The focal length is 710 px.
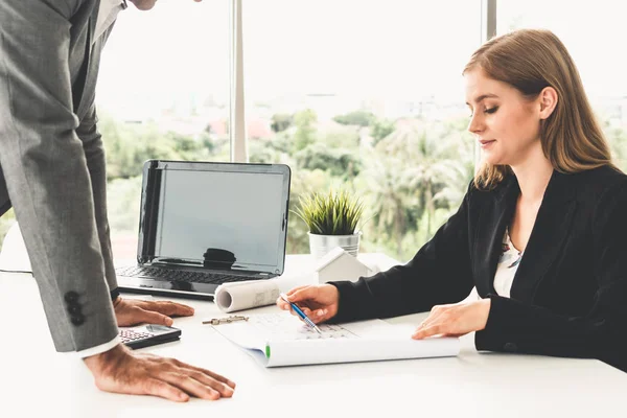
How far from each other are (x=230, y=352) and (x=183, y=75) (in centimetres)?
199

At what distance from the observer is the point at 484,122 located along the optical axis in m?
1.53

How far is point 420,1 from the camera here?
3236mm

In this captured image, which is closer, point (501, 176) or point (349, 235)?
point (501, 176)

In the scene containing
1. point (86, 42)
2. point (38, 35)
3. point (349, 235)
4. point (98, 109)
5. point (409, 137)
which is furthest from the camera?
point (409, 137)

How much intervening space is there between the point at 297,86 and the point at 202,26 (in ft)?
1.62

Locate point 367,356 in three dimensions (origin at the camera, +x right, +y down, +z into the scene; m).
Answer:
(0.08, 0.22, 1.08)

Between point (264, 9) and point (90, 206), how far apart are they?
2106 millimetres

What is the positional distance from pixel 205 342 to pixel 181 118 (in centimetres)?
192

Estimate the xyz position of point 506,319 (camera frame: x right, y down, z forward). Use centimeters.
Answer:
(31, 18, 115)

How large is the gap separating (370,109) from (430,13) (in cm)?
51

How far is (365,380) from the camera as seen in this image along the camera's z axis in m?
1.00

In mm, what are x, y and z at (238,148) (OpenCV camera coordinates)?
(-305, -245, 2904)

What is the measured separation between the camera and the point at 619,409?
2.93ft

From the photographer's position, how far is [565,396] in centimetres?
94

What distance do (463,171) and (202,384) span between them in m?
2.71

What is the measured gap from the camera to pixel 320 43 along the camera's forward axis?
313cm

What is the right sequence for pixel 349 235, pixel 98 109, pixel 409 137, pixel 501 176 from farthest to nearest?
pixel 409 137 → pixel 98 109 → pixel 349 235 → pixel 501 176

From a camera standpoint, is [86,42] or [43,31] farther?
[86,42]

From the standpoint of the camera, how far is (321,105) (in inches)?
127

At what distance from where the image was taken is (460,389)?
96cm

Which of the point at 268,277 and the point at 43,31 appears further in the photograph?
the point at 268,277

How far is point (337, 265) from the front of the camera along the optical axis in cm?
160
